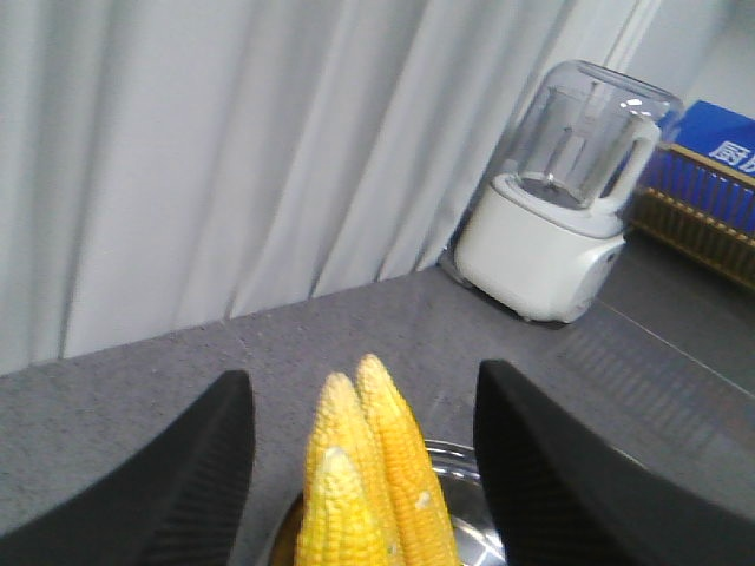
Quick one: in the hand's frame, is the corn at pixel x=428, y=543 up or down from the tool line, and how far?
Shift 7.8 inches down.
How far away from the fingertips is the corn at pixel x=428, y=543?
My estimate: 9.8 inches.
